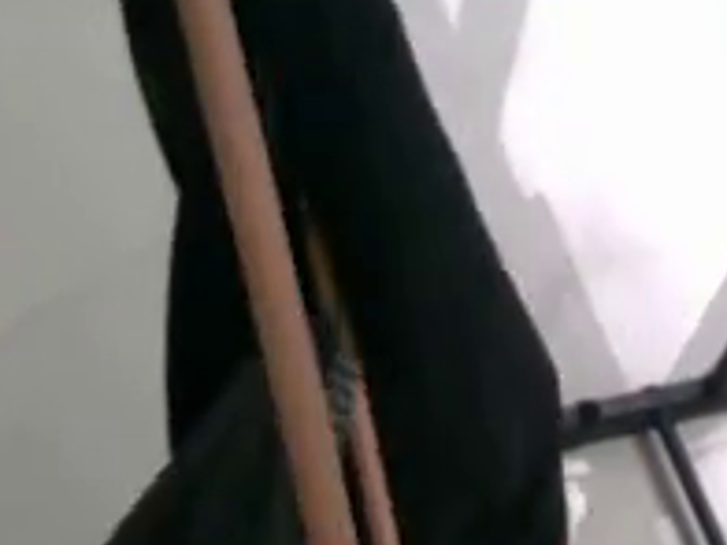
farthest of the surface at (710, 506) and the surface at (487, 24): the surface at (487, 24)
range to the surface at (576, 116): 146 cm
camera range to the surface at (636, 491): 118 cm
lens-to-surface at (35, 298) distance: 121 cm
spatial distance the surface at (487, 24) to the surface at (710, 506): 69 cm
